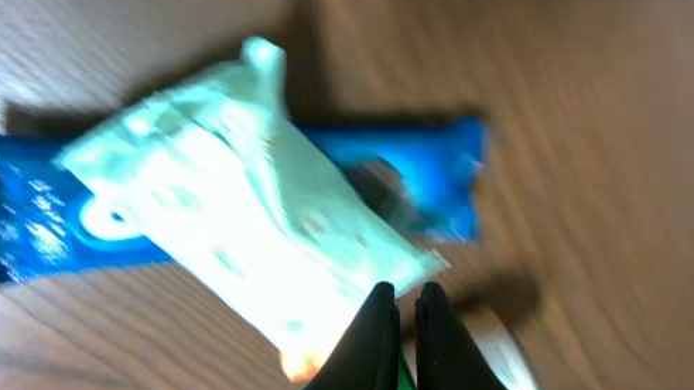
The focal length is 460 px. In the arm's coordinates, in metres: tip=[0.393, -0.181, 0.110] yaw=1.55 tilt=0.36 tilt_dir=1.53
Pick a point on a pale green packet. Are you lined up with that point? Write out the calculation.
Pale green packet: pixel (207, 170)
Where the gripper would land: (302, 103)
Error right in the picture ≈ -0.039 m
Error up in the picture ≈ -0.005 m
Picture right, in the arm's axes = (cos(yaw), sin(yaw)) = (cos(1.55), sin(1.55)) = (0.021, 1.000)
Picture up, in the arm's axes = (-sin(yaw), cos(yaw)) = (-1.000, 0.021)
Move = error right × picture right + error up × picture up = -0.039 × (0.021, 1.000) + (-0.005) × (-1.000, 0.021) = (0.004, -0.039) m
Goal = tip + move = (0.393, -0.181) + (0.004, -0.039) = (0.397, -0.220) m
Distance to move = √(0.004² + (-0.039)²) = 0.039 m
Lined up (within 0.02 m)? 0.039 ≥ 0.02, so no
